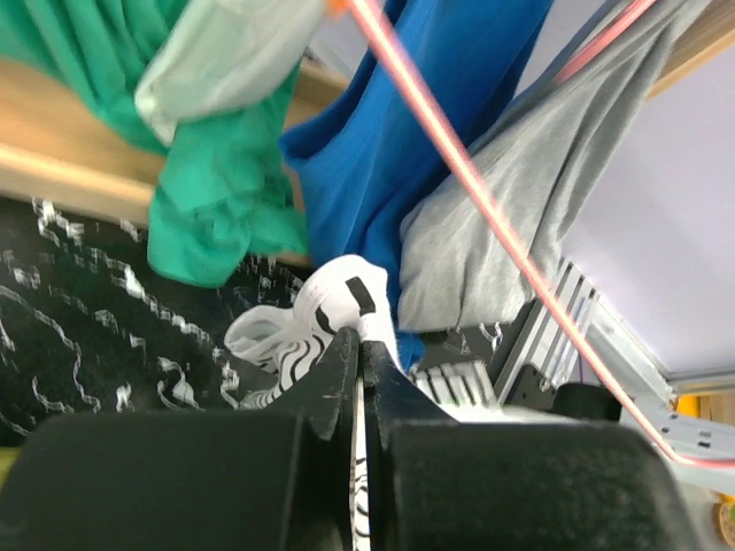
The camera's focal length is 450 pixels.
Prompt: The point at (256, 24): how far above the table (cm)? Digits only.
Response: 25.8

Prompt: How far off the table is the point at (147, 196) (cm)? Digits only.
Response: 5.1

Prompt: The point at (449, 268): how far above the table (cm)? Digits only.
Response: 9.4

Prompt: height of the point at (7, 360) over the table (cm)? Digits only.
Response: 0.0

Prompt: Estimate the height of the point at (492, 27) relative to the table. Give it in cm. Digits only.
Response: 26.5

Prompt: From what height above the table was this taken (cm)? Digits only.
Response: 44.6

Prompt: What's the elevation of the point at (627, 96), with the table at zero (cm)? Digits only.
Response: 28.5

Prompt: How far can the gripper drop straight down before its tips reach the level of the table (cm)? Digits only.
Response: 31.5

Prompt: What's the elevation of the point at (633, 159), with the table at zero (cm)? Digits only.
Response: 17.4

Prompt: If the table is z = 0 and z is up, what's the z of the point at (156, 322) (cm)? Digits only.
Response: 0.0

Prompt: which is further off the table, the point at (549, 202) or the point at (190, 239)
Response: point at (549, 202)

